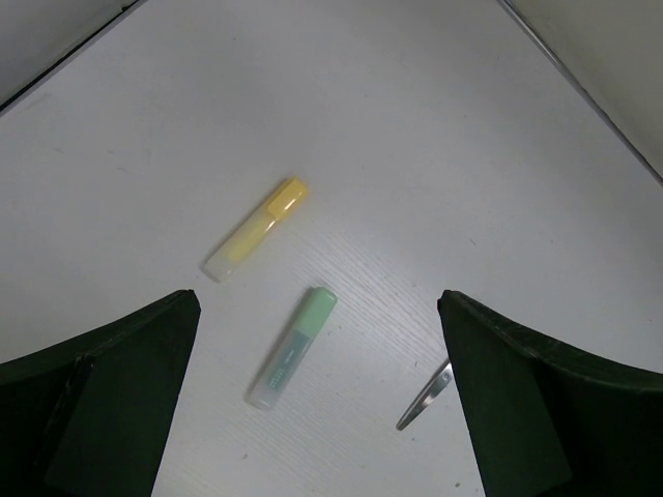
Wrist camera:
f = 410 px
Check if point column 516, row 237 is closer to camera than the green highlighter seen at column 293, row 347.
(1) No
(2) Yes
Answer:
1
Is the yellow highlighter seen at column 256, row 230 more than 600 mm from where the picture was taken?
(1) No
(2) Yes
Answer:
1
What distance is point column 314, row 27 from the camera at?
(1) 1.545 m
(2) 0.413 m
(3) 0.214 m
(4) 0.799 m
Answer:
2
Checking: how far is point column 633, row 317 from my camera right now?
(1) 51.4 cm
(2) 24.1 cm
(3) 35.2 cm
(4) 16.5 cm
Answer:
1
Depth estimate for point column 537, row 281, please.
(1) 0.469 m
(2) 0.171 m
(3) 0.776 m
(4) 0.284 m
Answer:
1
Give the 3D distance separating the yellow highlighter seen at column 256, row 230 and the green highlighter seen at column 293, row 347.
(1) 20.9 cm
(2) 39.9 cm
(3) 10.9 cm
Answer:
3
